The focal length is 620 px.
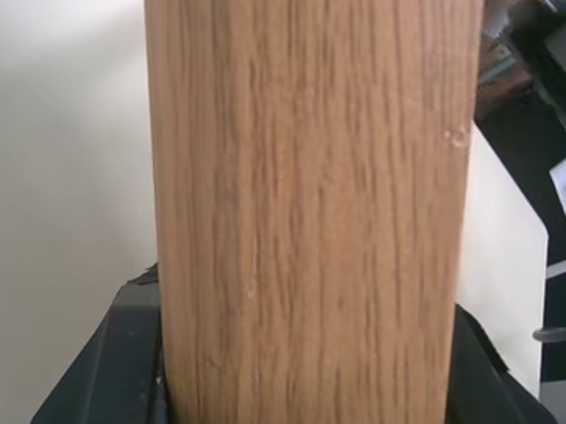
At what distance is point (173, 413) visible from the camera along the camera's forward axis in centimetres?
6.6

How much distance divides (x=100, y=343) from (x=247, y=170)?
2.9 centimetres

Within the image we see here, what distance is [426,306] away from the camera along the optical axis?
0.063 meters

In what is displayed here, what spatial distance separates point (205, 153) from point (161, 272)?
15 millimetres

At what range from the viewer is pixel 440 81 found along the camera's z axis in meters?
0.061

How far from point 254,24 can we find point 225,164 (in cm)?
1.3

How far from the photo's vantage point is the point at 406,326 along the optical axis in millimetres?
62

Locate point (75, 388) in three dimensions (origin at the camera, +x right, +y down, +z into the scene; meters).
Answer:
(-0.022, 0.019, 0.063)

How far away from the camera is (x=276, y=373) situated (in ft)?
0.197

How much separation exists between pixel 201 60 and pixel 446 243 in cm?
3.0

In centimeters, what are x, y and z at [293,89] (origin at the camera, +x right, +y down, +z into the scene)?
(0.1, -1.1, 5.8)

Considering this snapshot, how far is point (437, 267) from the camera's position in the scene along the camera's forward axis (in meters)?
0.063

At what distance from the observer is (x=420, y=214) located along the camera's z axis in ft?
0.203

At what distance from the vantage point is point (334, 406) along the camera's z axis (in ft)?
0.201

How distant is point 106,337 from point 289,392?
24 millimetres

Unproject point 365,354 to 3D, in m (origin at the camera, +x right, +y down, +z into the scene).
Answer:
(0.008, 0.014, 0.062)

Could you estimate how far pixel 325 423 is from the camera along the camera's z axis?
0.202ft
